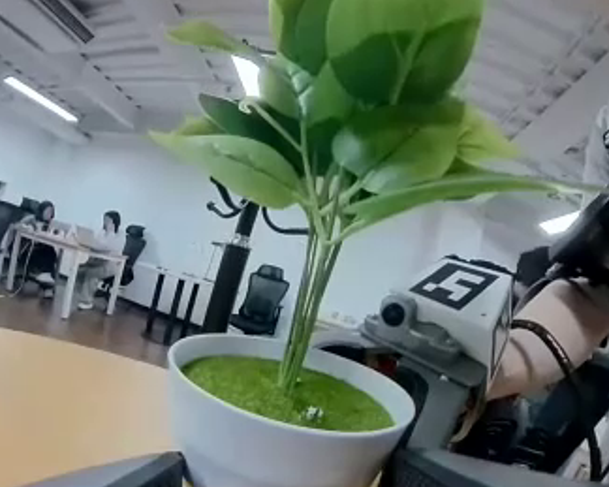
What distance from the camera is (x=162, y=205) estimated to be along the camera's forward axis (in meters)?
4.001

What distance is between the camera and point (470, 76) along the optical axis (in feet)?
7.256

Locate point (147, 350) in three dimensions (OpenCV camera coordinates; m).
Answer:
(-1.597, 1.027, 2.487)

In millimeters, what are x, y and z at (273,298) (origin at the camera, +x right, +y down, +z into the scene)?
(-381, 662, 3435)

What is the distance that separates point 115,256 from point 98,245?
24.8cm

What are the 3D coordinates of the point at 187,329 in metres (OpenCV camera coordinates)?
(-1.499, 1.056, 3.310)

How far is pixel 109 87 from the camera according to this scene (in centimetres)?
353.7

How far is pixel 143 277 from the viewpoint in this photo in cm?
385.6

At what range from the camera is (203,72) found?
3.065 meters

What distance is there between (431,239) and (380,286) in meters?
0.943

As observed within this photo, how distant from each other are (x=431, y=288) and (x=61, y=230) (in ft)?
14.035

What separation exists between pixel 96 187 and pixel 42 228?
132.5 centimetres

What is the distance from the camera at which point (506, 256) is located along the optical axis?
3.542 metres

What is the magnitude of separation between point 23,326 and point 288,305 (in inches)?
116.43

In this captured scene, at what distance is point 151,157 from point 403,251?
12.934 feet

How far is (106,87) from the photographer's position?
3.474 metres

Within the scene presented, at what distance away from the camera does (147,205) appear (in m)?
4.017

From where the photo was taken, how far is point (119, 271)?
125.63 inches
